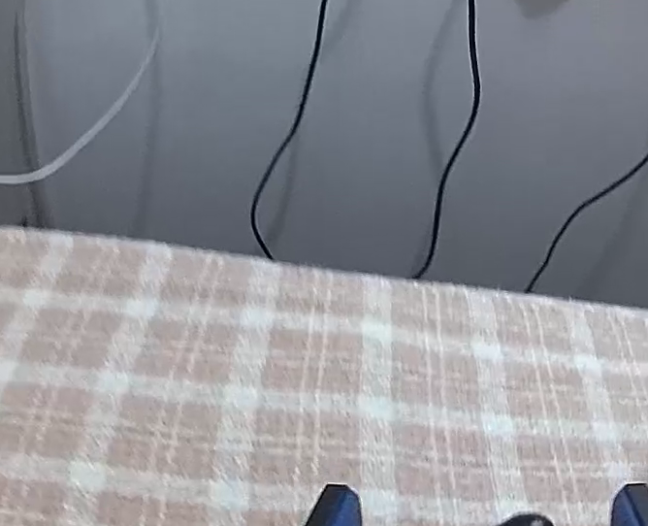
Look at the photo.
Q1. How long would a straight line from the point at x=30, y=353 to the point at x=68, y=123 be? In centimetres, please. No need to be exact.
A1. 27 cm

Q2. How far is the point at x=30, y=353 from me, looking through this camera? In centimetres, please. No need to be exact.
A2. 21 cm

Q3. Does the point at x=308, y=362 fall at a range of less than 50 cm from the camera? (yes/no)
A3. yes

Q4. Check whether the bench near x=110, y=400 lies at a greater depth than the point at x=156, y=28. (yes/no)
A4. no

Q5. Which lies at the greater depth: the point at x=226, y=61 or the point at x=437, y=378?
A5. the point at x=226, y=61

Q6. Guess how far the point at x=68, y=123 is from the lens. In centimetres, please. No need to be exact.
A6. 42 cm

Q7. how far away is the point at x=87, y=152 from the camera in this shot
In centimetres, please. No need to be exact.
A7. 44 cm

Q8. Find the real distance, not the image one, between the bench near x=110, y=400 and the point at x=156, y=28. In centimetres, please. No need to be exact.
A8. 28 cm

